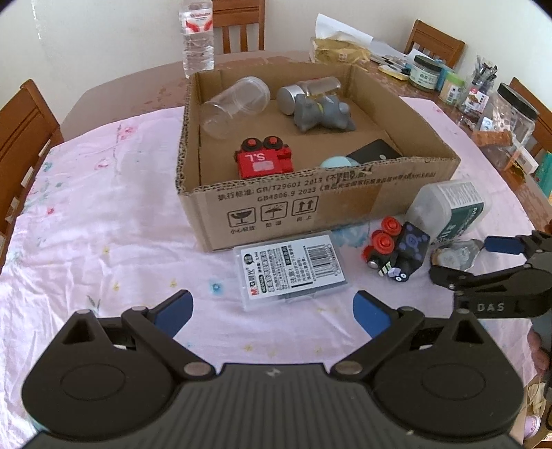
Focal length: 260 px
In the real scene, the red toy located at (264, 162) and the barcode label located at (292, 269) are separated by 9.5 cm, point to point.
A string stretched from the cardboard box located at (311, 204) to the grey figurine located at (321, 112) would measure 15.0 cm.
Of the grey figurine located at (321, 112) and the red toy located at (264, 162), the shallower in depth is the red toy.
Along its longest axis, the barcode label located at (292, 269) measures 7.6 cm.
